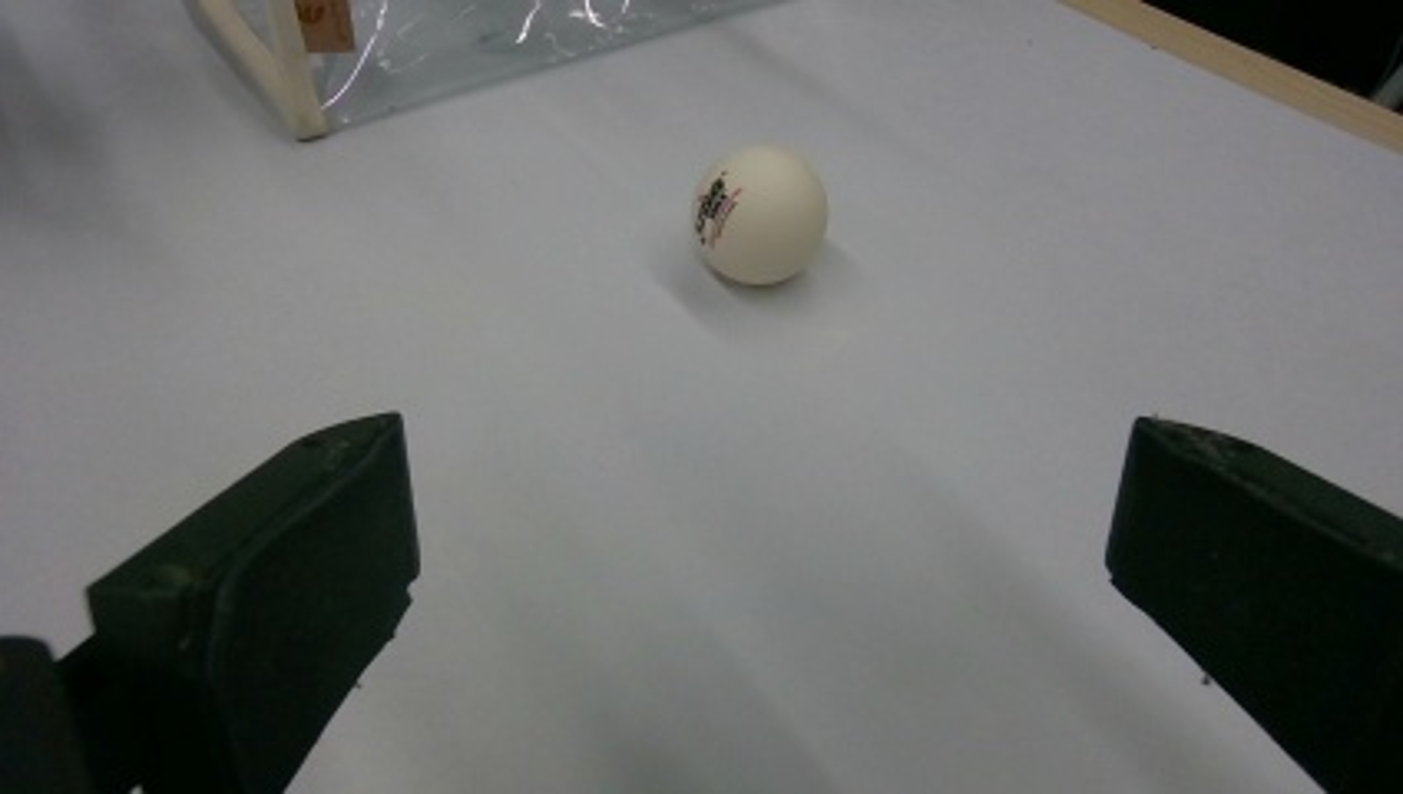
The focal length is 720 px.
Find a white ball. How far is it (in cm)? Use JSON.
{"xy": [756, 200], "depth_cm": 19.3}
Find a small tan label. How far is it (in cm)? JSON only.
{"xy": [332, 34], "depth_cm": 24.8}
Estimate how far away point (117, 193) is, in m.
0.231
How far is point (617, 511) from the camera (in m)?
0.170
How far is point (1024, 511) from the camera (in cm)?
17.6
